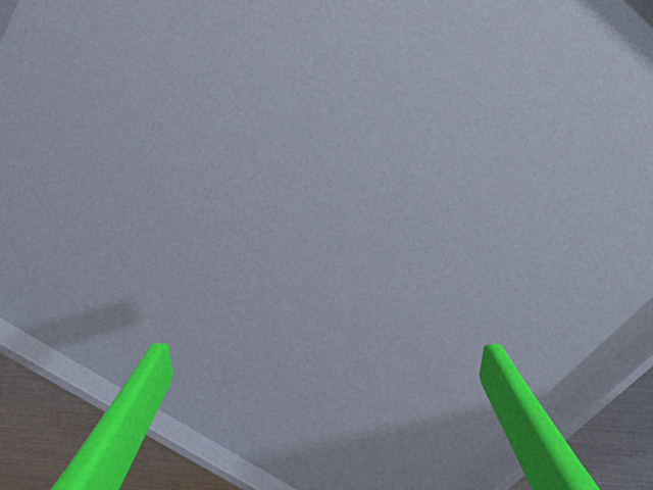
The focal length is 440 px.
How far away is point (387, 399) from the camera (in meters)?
0.232

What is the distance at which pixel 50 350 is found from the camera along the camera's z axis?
22.6 cm

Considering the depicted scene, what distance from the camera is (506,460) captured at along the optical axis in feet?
0.780

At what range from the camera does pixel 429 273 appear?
0.208m

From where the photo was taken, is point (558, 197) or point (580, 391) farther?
point (580, 391)

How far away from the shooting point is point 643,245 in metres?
0.201

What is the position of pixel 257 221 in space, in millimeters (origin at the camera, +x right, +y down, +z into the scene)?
(-32, -11, 202)

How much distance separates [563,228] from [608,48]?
0.075 metres

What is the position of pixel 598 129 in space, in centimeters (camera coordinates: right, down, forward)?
(11.5, -4.9, 18.5)

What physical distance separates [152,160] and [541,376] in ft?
0.711

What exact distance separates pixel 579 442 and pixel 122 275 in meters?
0.257

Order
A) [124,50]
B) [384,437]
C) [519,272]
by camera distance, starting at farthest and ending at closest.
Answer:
1. [384,437]
2. [519,272]
3. [124,50]

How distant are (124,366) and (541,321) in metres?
0.213

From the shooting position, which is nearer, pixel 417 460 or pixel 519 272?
pixel 519 272

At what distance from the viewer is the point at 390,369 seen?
22.6cm

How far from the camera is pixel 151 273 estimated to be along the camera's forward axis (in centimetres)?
21.2

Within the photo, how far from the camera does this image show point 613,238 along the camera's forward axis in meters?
0.200
